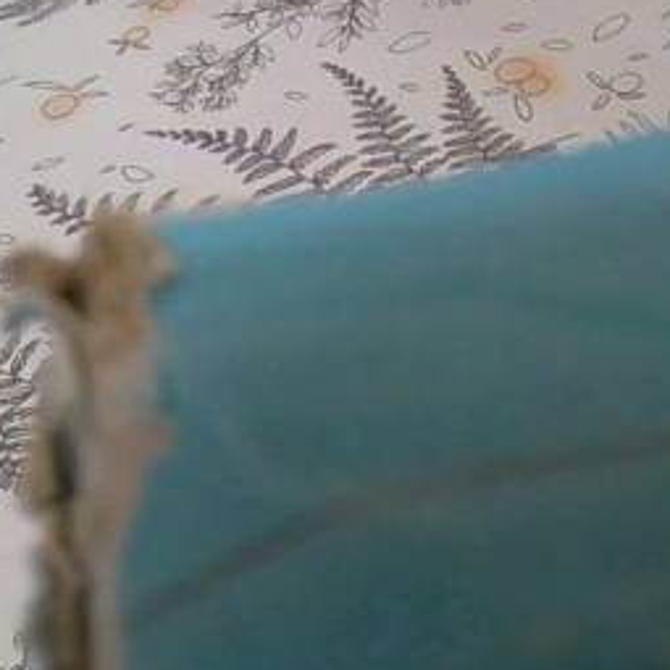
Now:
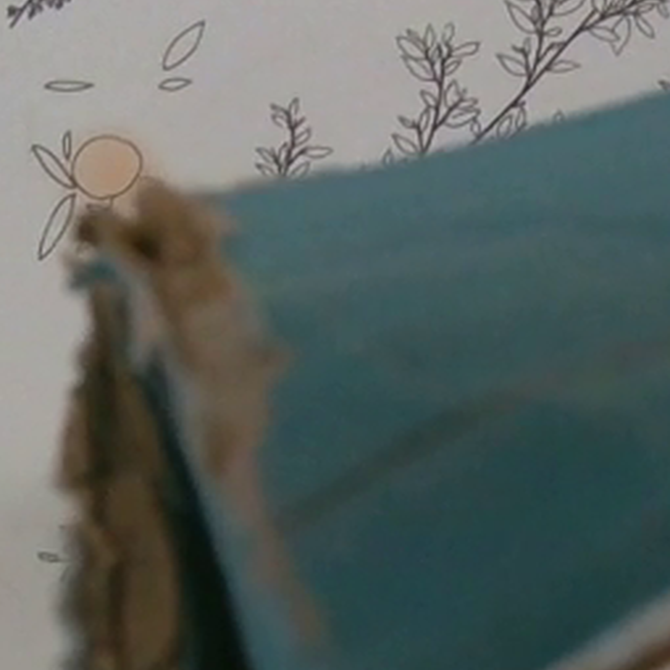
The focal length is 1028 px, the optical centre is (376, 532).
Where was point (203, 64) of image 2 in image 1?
out of view
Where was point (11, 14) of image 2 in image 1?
out of view
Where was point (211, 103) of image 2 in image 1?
out of view
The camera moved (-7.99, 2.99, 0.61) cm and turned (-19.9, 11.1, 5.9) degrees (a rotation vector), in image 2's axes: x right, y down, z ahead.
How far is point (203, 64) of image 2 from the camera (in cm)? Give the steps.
In image 1: out of view, so can't triangulate
Depth ~ 15.2 cm
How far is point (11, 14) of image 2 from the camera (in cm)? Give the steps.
In image 1: out of view, so can't triangulate
Depth ~ 15.2 cm
